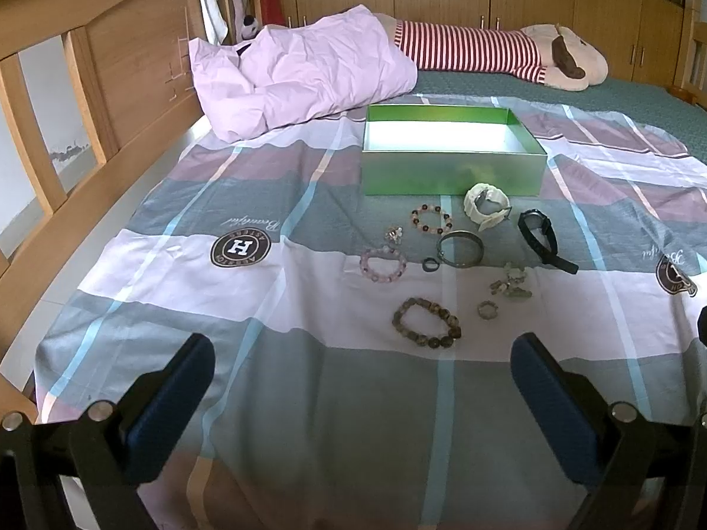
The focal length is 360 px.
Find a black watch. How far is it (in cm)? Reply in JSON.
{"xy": [538, 236], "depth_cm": 44.2}
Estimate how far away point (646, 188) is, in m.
0.527
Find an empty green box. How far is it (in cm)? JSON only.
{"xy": [453, 156], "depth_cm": 48.2}
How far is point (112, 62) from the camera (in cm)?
45.4
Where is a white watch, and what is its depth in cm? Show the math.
Location: (486, 203)
Opposite edges: (472, 186), (500, 223)
Size in pixels = √((500 - 472)² + (223 - 186)²) = 46 px
Real size ≈ 6.2 cm
Depth = focal length × real size / size in pixels = 360 × 6.2 / 46 = 48.5 cm
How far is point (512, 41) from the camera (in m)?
1.054
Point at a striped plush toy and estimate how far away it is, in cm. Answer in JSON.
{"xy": [503, 55], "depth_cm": 105.8}
